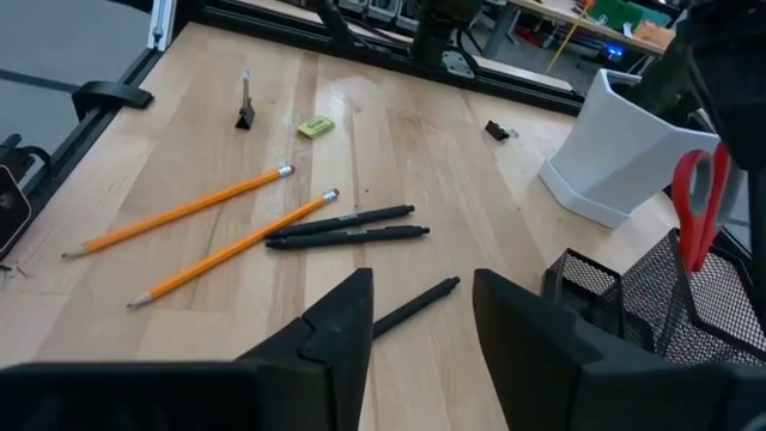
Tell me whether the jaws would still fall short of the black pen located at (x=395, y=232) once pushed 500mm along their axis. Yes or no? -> No
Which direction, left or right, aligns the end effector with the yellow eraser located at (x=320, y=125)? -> left
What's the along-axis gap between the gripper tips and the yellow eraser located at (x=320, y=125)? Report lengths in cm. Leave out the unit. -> 34.5
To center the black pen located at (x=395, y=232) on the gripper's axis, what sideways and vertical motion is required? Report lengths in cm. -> 0.2 left, 7.7 down
